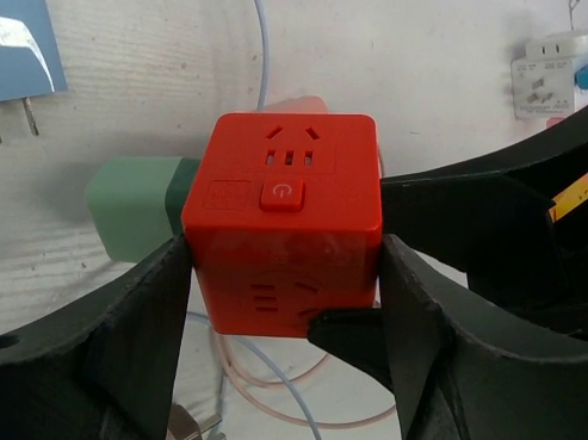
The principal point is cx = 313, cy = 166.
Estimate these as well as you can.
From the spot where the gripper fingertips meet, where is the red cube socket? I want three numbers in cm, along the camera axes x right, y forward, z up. (0.0, -1.5, 1.0)
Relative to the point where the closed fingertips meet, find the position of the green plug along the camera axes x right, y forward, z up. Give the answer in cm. (-5.3, 1.3, 1.4)
